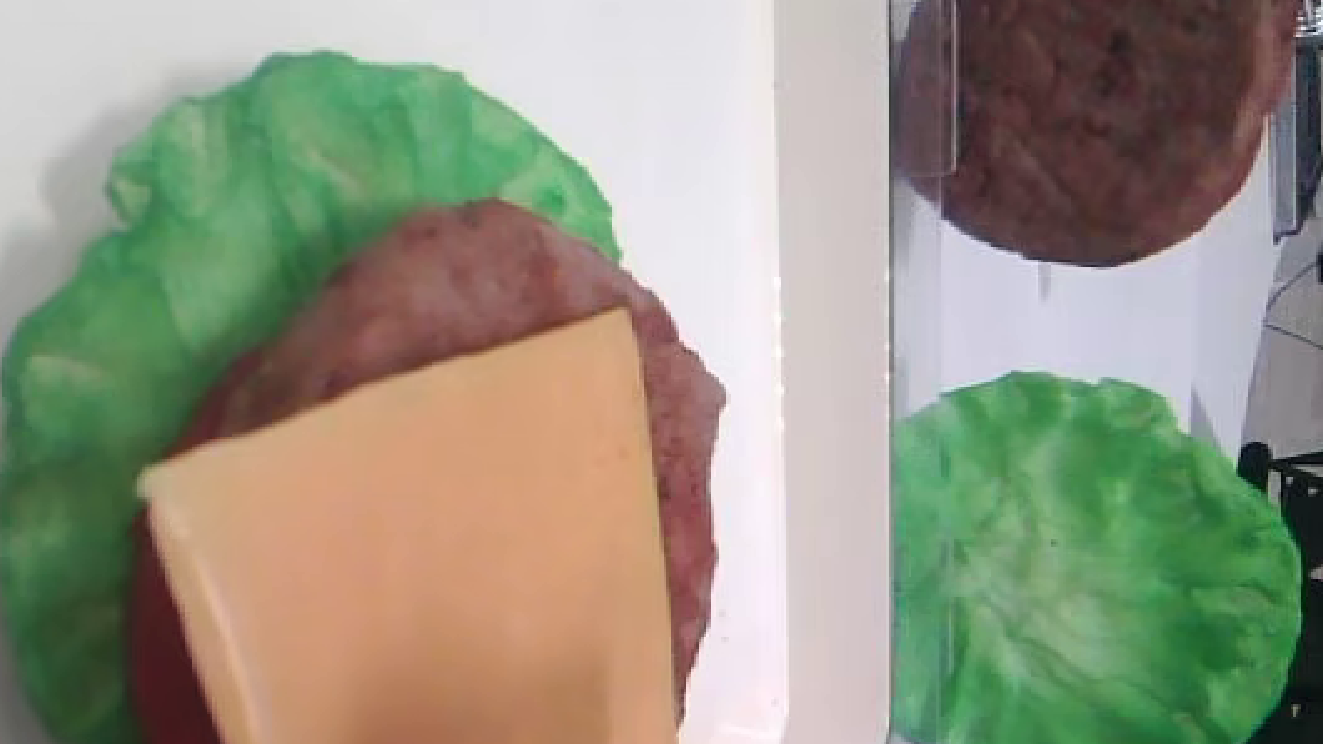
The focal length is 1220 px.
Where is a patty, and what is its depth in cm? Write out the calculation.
Pixel: (1109, 111)
Endpoints: (899, 132), (1264, 132)
Apparent span = 1264 - 899 = 365 px
True span ~ 8.0 cm
Distance from the camera = focal length * true span / apparent span = 1220 * 8.0 / 365 = 26.7 cm
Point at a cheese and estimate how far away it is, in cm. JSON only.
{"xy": [418, 570], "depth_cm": 11.9}
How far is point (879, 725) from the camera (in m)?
0.30
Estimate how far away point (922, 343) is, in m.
0.30
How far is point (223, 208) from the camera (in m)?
0.14
